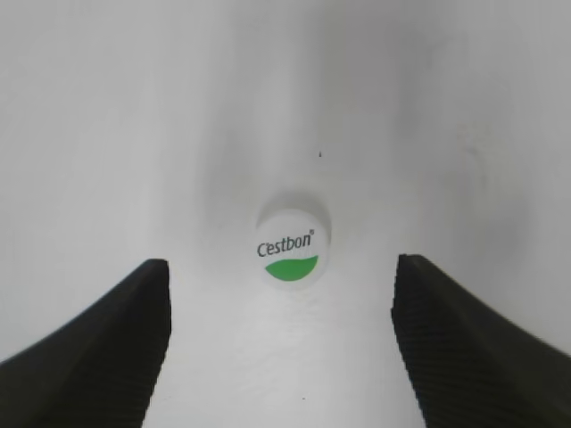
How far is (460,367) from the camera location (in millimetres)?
82

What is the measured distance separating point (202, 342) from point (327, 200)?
0.08 meters

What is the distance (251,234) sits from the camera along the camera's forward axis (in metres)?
0.17

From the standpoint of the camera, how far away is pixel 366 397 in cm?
17.8

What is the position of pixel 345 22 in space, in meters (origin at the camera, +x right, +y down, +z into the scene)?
(0.021, -0.063, 0.159)

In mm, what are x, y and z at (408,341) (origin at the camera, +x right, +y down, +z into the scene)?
(30, 36, 110)

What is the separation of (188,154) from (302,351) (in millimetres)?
91

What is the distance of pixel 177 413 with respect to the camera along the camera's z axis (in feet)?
0.61

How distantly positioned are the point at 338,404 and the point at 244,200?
0.09 m

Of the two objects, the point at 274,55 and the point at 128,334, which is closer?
the point at 128,334

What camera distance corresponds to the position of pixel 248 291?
17.6 cm

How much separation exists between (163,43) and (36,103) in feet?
0.19

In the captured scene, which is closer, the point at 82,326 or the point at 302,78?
the point at 82,326

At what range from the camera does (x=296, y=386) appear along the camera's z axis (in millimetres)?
179

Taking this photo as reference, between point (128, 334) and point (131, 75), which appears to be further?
point (131, 75)

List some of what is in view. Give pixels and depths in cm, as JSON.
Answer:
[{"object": "cap", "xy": [293, 247], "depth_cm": 16.9}]

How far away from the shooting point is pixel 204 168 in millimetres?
171

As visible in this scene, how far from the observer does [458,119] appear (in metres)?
0.16
